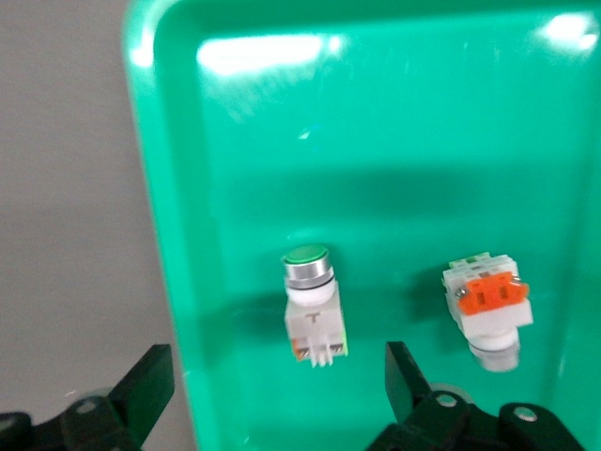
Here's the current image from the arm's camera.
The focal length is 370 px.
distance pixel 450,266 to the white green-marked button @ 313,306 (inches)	3.4
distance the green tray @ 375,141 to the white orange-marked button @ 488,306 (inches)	4.3
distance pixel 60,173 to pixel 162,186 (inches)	3.2
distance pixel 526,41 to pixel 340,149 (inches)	4.2
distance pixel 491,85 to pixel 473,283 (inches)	4.1
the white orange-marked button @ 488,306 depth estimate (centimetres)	19.5
